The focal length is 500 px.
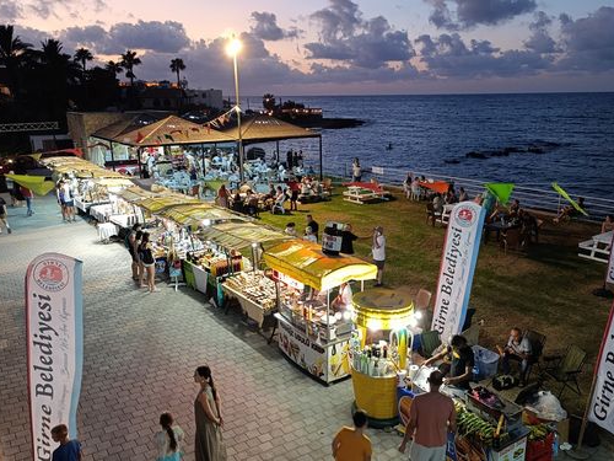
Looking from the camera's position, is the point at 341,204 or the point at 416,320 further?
the point at 341,204

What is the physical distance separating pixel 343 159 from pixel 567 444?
67748 mm

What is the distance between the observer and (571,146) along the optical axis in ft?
244

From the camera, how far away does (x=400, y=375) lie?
320 inches

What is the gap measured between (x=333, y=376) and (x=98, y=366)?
4.93 meters

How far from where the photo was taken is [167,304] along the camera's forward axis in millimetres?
13798

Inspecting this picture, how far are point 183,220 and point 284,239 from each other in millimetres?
3968

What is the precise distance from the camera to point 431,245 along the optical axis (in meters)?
18.3

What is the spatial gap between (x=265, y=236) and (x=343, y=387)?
414 cm

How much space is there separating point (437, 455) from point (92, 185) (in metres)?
22.1

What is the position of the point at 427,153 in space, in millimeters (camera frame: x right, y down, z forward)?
(19493, -12453, 78705)

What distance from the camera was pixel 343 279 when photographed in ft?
30.1

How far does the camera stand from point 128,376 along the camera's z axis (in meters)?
10.1

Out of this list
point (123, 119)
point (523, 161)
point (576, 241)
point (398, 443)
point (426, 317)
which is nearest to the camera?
point (398, 443)

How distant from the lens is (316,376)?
967 centimetres

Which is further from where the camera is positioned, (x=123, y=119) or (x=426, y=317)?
(x=123, y=119)

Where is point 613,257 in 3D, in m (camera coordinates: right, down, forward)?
(8.13, 0.72, 12.63)

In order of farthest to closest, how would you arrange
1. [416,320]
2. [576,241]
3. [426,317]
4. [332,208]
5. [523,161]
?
[523,161], [332,208], [576,241], [426,317], [416,320]

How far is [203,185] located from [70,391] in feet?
67.8

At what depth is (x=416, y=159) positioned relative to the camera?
239 feet

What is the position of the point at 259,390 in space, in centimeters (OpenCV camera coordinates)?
(-88, 300, 941)

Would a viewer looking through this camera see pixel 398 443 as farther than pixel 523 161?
No

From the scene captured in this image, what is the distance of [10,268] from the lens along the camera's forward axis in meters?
17.2
